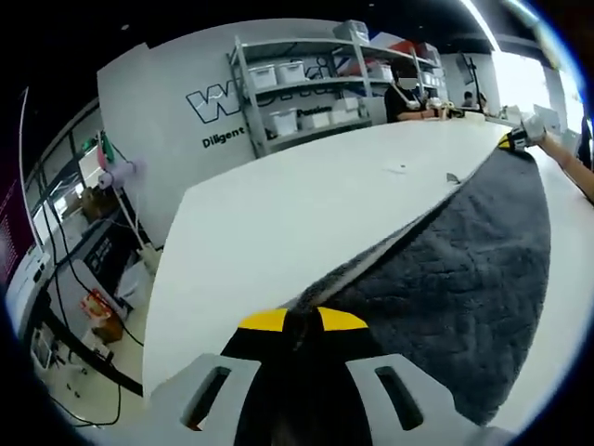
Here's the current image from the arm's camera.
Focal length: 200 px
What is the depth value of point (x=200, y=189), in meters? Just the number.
0.629

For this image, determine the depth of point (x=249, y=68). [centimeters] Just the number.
183.1

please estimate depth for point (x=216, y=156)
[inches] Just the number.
83.8

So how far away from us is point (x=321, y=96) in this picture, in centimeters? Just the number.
240.0

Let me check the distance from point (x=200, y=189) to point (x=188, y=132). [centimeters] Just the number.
180.5

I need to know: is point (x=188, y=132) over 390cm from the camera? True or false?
False.

